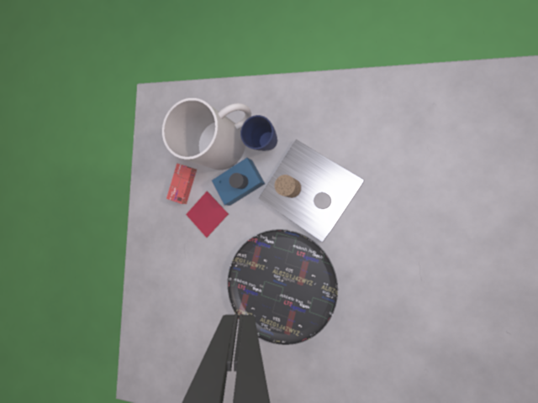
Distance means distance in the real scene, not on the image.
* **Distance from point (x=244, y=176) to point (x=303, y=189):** 9 centimeters
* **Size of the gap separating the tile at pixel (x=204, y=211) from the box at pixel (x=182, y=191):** 1 centimeter
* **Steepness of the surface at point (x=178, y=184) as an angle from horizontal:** 0 degrees
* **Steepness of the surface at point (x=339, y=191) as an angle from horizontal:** 0 degrees
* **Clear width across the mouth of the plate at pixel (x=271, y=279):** 17 centimeters
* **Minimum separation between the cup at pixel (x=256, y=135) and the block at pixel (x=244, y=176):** 2 centimeters
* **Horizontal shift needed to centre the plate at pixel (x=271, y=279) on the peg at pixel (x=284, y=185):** 15 centimeters
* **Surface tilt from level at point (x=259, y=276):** 0 degrees
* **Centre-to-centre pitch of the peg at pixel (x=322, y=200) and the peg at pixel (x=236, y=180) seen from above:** 13 centimeters
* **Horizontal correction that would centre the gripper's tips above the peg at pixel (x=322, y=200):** 8 centimeters
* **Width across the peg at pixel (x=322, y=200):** 3 centimeters
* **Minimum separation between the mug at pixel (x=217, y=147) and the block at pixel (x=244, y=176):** 1 centimeter
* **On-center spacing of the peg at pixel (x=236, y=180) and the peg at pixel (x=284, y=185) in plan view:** 8 centimeters
